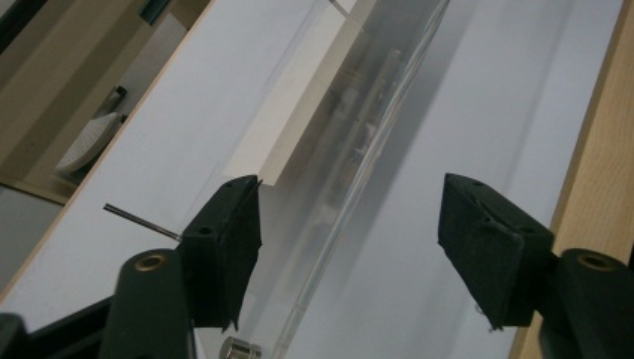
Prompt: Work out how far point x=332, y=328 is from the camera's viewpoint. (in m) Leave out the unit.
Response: 0.207

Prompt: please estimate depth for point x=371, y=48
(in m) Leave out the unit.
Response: 0.303

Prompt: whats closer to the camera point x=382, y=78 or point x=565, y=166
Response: point x=565, y=166

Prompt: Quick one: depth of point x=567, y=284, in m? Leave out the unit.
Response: 0.060

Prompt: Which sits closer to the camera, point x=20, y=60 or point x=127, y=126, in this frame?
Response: point x=127, y=126

